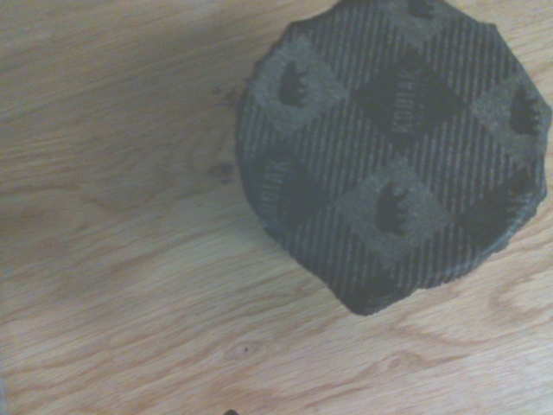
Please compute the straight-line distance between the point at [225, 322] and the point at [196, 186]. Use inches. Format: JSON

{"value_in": 2.5}

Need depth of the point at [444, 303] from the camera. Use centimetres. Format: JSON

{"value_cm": 23.6}

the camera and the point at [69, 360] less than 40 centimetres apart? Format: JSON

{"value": true}

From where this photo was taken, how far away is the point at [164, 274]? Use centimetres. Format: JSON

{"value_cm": 23.9}

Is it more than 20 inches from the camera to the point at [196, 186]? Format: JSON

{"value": false}

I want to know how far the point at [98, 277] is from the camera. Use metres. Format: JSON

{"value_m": 0.239}

